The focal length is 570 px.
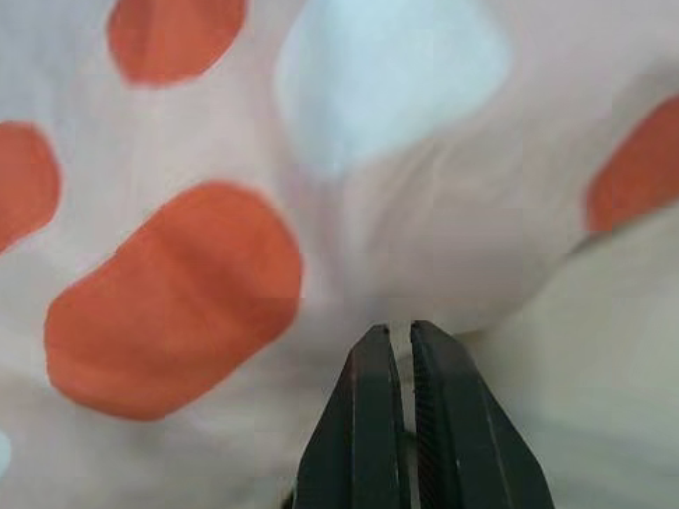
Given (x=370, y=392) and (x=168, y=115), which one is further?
(x=168, y=115)

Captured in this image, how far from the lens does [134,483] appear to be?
12.7 cm

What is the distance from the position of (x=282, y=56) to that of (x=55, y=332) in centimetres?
7.9

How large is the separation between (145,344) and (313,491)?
0.067m

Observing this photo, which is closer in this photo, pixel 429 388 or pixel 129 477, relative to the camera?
pixel 429 388

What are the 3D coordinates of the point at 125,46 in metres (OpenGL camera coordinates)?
(-0.047, 0.046, -0.126)

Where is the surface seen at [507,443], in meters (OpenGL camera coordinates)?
(0.022, -0.025, -0.074)

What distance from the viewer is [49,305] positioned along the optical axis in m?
0.127

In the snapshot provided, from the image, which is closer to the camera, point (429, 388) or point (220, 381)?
point (429, 388)

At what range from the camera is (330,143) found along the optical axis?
107 millimetres

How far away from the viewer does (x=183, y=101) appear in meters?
0.119

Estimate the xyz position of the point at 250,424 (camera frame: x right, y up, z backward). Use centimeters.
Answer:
(-1.9, -3.7, -12.1)

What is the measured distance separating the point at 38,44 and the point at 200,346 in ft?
0.276

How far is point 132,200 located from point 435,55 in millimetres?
70

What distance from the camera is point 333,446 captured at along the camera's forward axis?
7.6 cm

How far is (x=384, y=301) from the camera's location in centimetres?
11.2

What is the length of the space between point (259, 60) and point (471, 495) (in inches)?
3.48

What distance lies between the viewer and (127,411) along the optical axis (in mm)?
125

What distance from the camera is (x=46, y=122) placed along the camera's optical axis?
132 millimetres

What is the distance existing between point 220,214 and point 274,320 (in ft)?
0.081

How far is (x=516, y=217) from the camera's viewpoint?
110mm
